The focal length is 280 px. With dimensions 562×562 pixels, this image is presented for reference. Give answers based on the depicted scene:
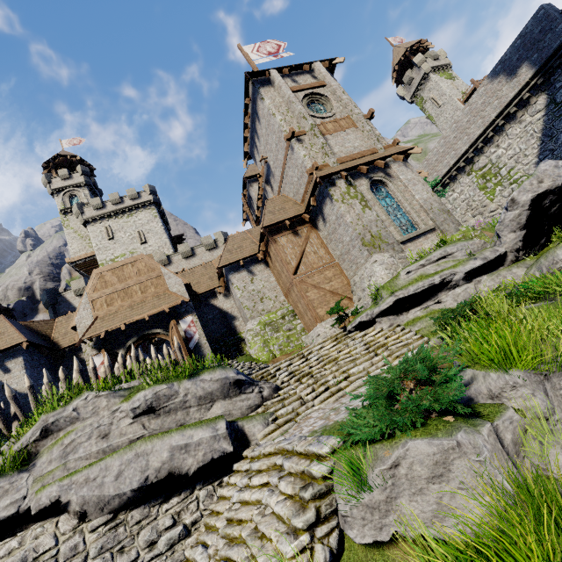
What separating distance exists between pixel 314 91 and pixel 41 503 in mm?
22540

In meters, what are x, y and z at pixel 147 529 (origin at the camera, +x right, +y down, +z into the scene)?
(-3.36, 6.24, 7.05)

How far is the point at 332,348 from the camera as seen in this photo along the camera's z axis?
1224 cm

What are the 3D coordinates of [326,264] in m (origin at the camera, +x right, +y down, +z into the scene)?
(2.69, -0.97, 16.73)

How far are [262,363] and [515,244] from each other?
12.9 meters

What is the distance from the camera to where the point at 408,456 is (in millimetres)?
3449

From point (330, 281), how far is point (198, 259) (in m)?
22.9

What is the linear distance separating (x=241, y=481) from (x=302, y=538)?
3319mm

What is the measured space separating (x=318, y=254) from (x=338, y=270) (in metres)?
1.58

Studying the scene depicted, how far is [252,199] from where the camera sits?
27422 mm

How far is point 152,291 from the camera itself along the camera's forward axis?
704 inches

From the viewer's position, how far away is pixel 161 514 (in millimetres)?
7293

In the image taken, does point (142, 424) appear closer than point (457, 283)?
Yes

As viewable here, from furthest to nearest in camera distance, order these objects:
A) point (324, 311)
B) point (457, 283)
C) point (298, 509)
point (324, 311) > point (457, 283) > point (298, 509)

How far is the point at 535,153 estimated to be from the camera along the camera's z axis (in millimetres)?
19906

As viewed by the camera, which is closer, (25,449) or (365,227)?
(25,449)

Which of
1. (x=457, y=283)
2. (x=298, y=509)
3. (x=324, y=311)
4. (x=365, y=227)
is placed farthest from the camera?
(x=324, y=311)

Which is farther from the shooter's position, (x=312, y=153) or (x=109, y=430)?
(x=312, y=153)

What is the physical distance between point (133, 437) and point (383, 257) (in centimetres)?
1205

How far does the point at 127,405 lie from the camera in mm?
8344

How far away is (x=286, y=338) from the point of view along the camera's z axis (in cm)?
1717

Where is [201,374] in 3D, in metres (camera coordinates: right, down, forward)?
(-2.61, 3.08, 9.24)

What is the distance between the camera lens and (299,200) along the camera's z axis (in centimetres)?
1864
